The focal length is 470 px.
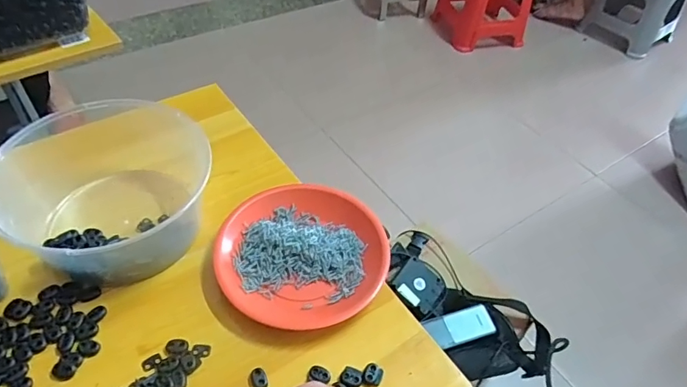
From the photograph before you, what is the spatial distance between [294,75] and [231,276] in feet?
5.655

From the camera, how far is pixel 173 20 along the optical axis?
77.37 inches

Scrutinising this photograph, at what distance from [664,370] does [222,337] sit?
1271mm

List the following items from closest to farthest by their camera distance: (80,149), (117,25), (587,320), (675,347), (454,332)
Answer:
1. (80,149)
2. (454,332)
3. (675,347)
4. (587,320)
5. (117,25)

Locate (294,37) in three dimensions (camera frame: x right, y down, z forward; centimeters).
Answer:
(-21.3, -67.8, 206.8)

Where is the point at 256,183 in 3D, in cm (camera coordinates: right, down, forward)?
(-12.0, -1.4, 65.6)

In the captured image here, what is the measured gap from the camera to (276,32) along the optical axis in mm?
2040

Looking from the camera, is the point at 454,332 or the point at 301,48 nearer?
the point at 454,332

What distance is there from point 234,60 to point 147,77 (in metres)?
0.365

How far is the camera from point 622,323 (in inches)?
53.32

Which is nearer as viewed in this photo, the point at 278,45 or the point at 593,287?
the point at 593,287

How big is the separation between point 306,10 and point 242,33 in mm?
296

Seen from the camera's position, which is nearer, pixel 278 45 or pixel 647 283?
pixel 647 283

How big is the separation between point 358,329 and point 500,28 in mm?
1883

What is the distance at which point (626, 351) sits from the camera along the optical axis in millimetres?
1322

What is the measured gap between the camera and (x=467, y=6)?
1878mm

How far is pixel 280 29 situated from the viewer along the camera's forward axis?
6.690ft

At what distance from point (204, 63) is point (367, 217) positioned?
165.3 centimetres

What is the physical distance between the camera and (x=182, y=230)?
560 mm

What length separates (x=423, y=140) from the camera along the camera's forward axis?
1.792 m

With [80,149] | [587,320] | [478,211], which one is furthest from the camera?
[478,211]

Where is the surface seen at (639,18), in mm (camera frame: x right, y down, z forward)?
(1207, -712, 1952)

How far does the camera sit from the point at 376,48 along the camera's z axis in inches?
84.21
